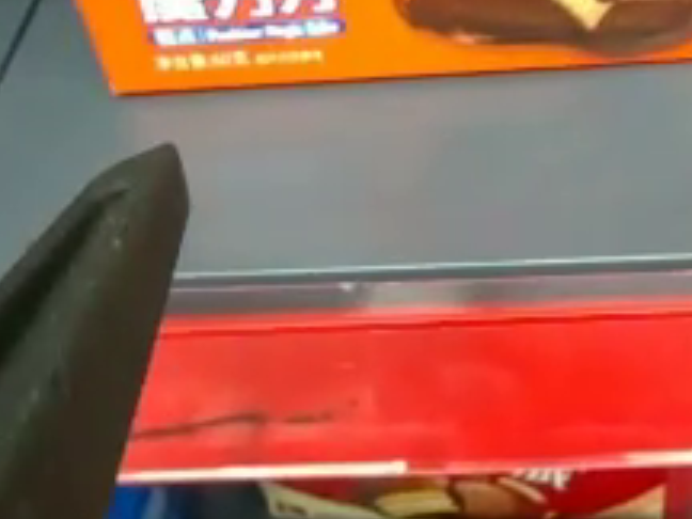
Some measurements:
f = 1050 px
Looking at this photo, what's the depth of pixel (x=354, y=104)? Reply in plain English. 271 mm.
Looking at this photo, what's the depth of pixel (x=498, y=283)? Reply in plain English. 225 mm.
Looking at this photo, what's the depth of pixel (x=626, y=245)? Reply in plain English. 225 mm.
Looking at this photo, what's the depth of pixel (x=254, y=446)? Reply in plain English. 246 mm.
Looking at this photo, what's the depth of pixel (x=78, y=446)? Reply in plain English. 96 mm.
